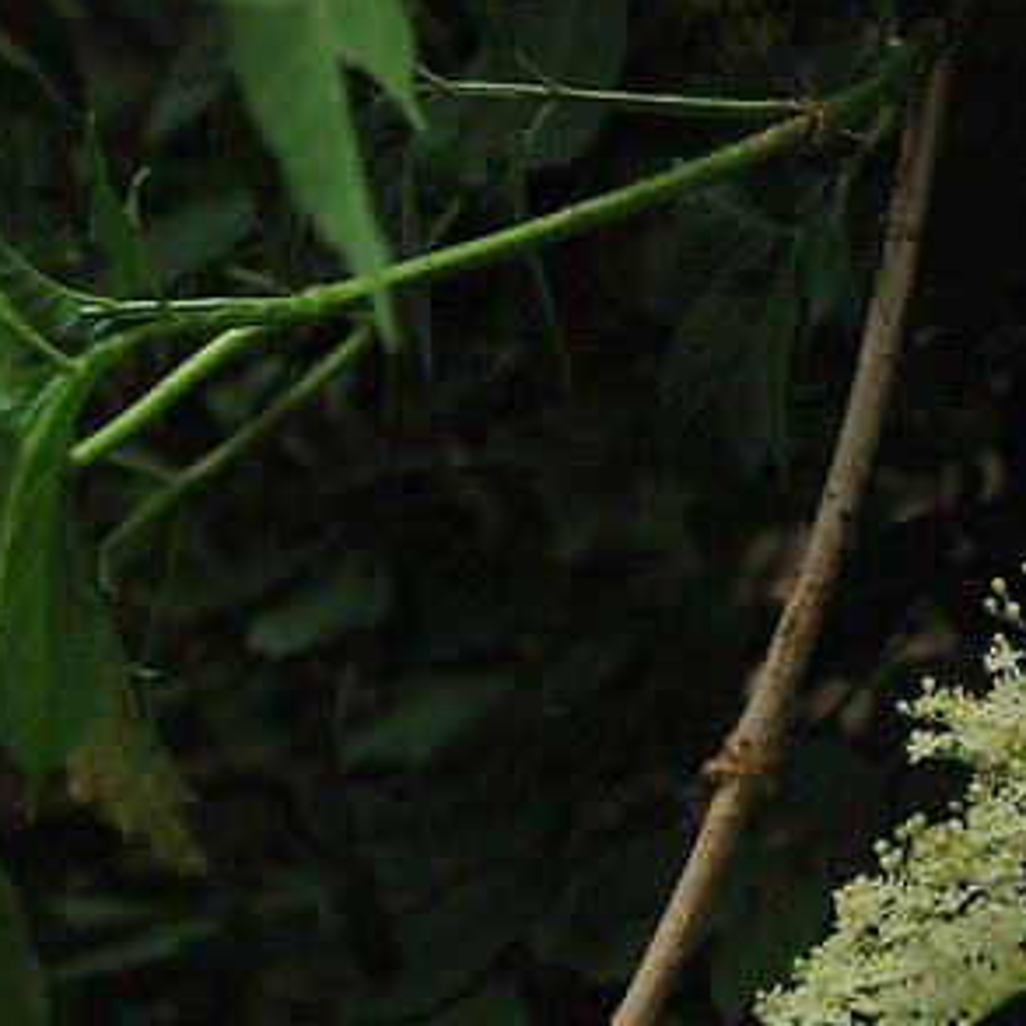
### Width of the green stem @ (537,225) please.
0.5 cm

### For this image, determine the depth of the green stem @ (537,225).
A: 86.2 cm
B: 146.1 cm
A

